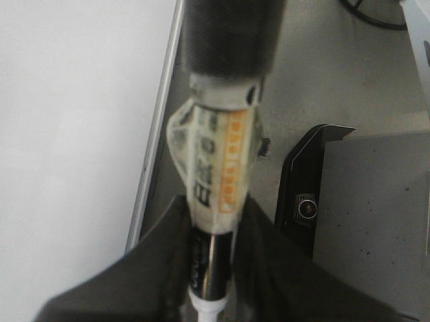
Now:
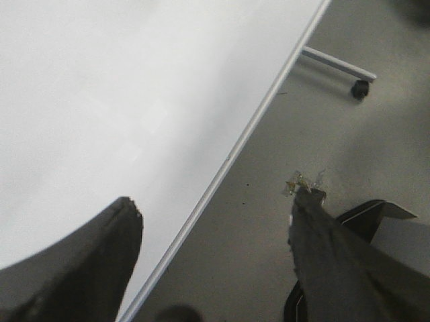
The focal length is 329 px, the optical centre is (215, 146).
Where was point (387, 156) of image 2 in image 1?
[311, 81]
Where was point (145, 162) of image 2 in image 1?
[40, 223]
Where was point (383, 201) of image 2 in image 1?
[322, 125]
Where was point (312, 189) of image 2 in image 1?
[255, 139]
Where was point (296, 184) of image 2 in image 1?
hidden
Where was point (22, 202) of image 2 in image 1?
out of view
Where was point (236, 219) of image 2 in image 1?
hidden
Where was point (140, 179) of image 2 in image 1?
[43, 244]
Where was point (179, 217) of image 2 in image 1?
[114, 253]
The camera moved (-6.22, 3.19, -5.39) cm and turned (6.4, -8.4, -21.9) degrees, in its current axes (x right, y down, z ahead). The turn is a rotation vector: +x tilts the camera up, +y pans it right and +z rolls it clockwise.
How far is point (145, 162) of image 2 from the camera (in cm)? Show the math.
In image 1: (40, 223)
Lens distortion: small
Without the rotation = (40, 223) rotated by (-6.4, 8.4, 21.9) degrees = (72, 196)
Parallax in x = 72 - 145 = -73 px
Pixels from centre = 72 - 215 = -143 px
Depth = (focal length · move right - pixels from centre · move ahead) / parallax = (329 · (-6.22) - (-143) · (-5.39)) / (-73) = (-2046.38 - 770.77) / (-73) = -2817.15 / (-73) = 38.6 cm
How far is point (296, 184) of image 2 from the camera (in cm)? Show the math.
In image 1: hidden, so can't triangulate
Depth ≈ 111.5 cm
